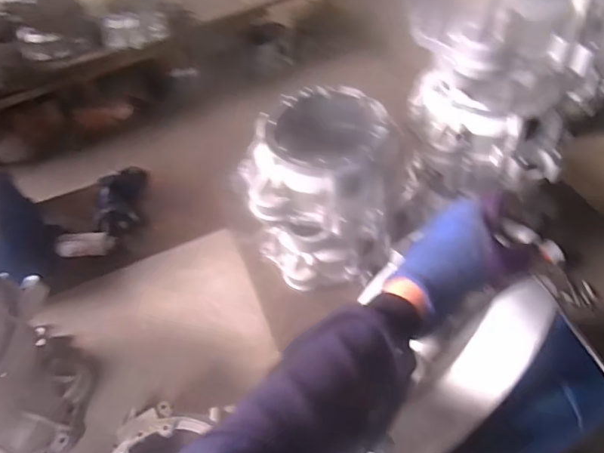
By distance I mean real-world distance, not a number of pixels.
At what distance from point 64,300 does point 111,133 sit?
1.256 m

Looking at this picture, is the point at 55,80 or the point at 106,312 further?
the point at 55,80

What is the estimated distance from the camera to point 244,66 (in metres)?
2.335

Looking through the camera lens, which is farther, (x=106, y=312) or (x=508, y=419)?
(x=106, y=312)

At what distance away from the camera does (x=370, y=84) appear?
212.2cm

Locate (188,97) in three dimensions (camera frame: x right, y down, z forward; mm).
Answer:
(-559, -642, 2338)

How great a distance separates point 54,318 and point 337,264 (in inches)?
28.40

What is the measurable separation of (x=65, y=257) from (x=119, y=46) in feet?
3.808

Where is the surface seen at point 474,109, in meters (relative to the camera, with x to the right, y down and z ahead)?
(0.334, -0.228, 0.895)

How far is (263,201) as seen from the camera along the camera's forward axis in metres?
0.906

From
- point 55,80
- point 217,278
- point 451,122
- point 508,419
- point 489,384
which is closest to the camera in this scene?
point 489,384

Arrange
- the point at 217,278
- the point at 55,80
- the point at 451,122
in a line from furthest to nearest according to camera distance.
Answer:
the point at 55,80 → the point at 217,278 → the point at 451,122

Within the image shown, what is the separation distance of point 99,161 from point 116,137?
155mm

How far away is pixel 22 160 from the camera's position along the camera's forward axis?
2.218 meters

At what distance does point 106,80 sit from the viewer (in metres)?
2.117

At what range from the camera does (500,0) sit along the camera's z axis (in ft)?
2.281

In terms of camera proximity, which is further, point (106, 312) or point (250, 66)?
point (250, 66)

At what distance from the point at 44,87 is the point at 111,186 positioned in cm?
103.4

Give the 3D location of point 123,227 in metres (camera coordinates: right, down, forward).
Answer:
(-0.475, 0.001, 1.279)

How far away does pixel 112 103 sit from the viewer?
219.4 centimetres

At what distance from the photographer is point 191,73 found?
2262 mm

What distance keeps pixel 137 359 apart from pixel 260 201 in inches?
17.80

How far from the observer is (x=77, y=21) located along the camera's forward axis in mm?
1946
